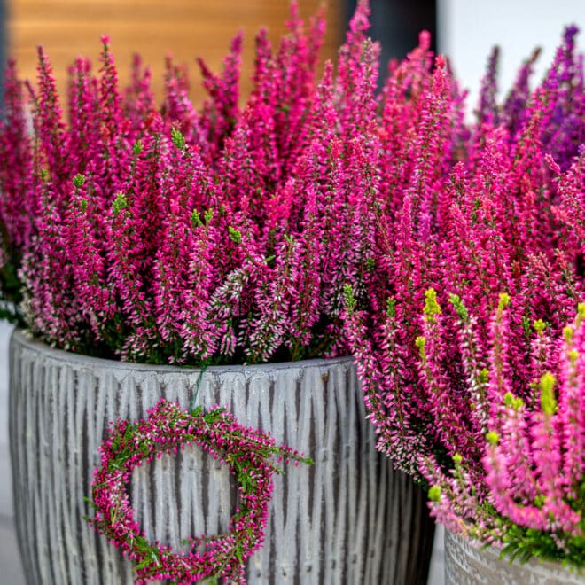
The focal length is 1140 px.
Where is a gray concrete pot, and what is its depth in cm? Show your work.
Position in the image: (498, 569)
Edge pixels: (445, 558), (583, 581)
Size in pixels = √((583 − 445)² + (581 − 558)²) = 140 px
True size ≈ 10.4 cm
Distance from the camera = focal length × true size / size in pixels = 1140 × 10.4 / 140 = 84.7 cm
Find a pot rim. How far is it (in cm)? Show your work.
Position in the image: (119, 364)
Edge pixels: (10, 343), (353, 362)
Size in pixels = √((353 − 10)² + (362 − 343)²) = 344 px
True size ≈ 29.8 cm
Distance from the camera = focal length × true size / size in pixels = 1140 × 29.8 / 344 = 98.8 cm
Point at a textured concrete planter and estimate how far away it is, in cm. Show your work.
Position in the image: (201, 491)
Edge pixels: (13, 438), (425, 505)
Size in pixels = √((425 − 13)² + (505 − 438)²) = 417 px
True size ≈ 35.6 cm
Distance from the camera = focal length × true size / size in pixels = 1140 × 35.6 / 417 = 97.3 cm
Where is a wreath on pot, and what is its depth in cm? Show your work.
Position in the image: (168, 440)
Edge pixels: (89, 518), (310, 463)
Size in pixels = √((310 − 89)² + (518 − 463)²) = 228 px
True size ≈ 18.6 cm
Distance from the camera = focal length × true size / size in pixels = 1140 × 18.6 / 228 = 93.0 cm
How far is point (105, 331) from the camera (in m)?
0.99
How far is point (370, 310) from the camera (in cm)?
98.0
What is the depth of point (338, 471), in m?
0.97
